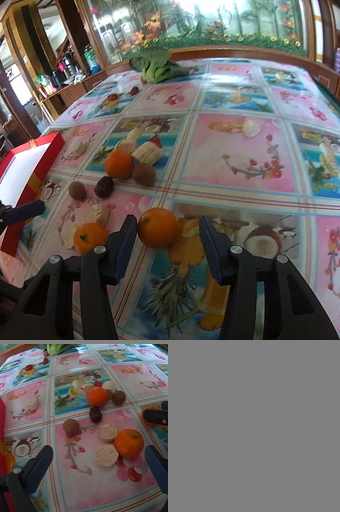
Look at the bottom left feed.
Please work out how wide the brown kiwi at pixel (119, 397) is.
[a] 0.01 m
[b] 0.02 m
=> [b]
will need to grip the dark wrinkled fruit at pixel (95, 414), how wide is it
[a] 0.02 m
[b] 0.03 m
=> [a]
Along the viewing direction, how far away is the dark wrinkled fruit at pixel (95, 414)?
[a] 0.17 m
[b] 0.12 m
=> [a]
